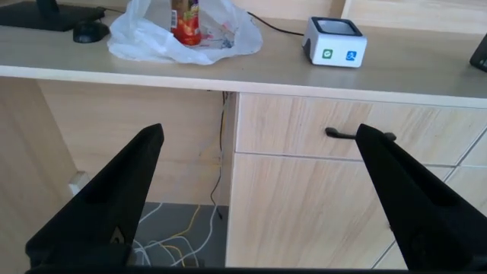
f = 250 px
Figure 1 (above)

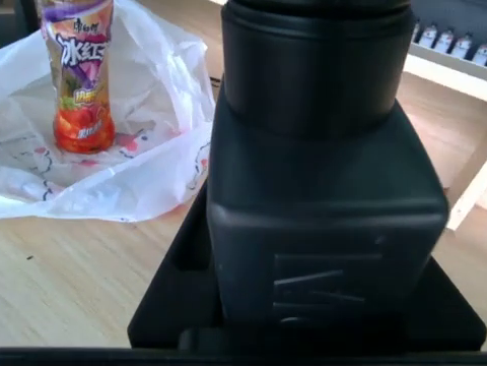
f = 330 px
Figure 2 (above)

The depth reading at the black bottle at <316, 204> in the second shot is 2.0 in.
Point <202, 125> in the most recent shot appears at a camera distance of 14.6 in.
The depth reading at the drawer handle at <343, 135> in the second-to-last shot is 17.3 in.
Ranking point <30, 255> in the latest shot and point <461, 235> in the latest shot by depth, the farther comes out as point <461, 235> in the latest shot.
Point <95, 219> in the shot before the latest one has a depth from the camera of 2.8 in.
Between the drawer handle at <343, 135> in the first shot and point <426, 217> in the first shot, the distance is 15.1 in.
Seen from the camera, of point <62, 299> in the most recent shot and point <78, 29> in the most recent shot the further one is point <78, 29> in the most recent shot.
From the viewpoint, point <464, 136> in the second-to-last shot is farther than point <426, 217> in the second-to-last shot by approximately 15.2 in.
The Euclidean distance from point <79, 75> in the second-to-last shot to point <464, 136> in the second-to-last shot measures 27.0 in.
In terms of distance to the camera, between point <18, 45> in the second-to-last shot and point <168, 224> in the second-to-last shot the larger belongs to point <168, 224> in the second-to-last shot.
